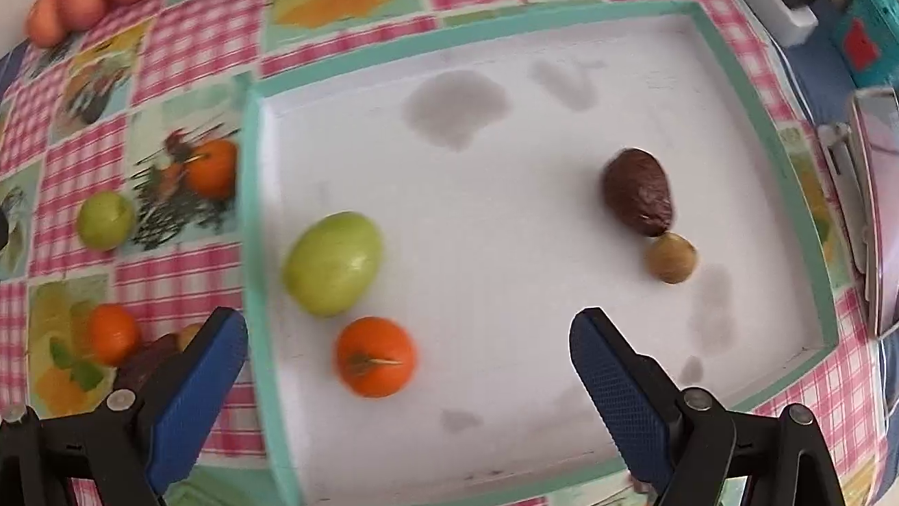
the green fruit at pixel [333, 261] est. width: 2 inches
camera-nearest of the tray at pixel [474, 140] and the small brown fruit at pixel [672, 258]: The small brown fruit
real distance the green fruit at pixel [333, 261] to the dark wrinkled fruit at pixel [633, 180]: 5 inches
